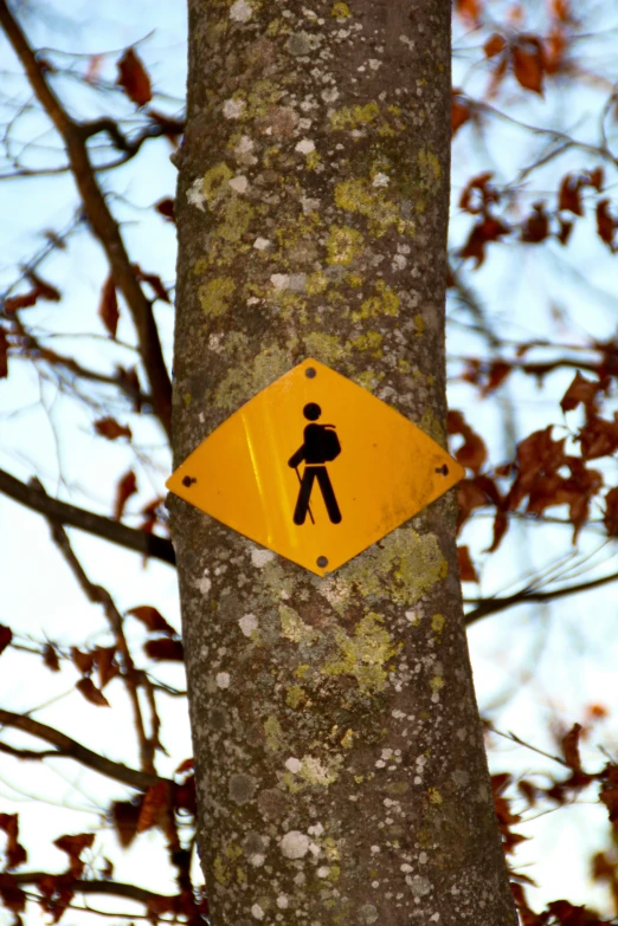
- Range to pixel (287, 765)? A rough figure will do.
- 0.68 metres
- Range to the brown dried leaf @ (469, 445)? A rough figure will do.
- 1.19 metres
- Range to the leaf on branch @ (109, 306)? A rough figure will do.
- 1.11 metres
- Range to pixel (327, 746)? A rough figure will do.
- 0.68 metres
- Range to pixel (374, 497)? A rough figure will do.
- 0.72 metres
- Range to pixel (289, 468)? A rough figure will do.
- 0.72 metres
